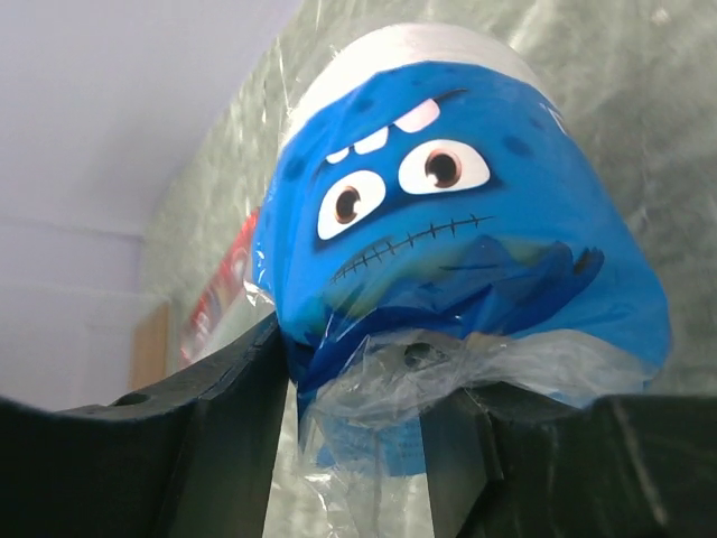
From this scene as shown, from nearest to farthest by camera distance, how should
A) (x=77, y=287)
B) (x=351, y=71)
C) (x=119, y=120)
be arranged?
(x=351, y=71), (x=119, y=120), (x=77, y=287)

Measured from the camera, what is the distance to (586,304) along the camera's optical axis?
0.10m

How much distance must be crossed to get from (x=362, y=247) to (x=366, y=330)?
0.062ft

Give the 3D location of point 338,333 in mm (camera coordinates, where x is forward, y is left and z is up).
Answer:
(98, 6, -15)

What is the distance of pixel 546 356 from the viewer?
96 millimetres

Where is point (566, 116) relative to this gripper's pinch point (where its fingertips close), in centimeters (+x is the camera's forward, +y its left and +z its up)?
(5.0, -9.6, 8.7)

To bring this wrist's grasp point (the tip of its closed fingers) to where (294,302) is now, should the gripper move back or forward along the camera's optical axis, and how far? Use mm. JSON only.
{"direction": "back", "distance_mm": 42}

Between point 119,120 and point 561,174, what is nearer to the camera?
point 561,174

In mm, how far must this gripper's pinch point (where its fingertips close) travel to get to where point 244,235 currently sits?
229

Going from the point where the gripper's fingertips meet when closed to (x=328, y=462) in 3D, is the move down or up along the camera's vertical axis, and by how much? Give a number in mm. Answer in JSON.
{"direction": "down", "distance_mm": 36}

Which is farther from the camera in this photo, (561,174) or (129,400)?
(561,174)

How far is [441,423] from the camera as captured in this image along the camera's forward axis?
90 millimetres

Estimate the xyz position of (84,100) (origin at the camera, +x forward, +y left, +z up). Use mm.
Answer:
(559, 362, 214)

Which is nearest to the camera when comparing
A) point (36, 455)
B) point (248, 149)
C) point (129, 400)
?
point (36, 455)

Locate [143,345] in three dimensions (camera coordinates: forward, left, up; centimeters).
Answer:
(66.5, 33.9, -12.0)

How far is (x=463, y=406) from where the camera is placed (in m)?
0.07

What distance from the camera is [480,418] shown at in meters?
0.06

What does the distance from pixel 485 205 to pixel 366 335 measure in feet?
0.13

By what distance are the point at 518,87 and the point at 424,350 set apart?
0.259 feet

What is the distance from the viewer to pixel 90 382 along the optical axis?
70.9 centimetres

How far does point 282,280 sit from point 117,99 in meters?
0.58

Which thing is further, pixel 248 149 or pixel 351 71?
pixel 248 149

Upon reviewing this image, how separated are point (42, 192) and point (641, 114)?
2.812 feet

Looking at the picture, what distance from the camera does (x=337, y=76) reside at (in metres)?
0.14

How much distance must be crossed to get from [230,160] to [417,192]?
1.572ft

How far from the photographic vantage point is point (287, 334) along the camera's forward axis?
0.364 ft

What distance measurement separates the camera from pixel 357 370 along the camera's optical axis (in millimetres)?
100
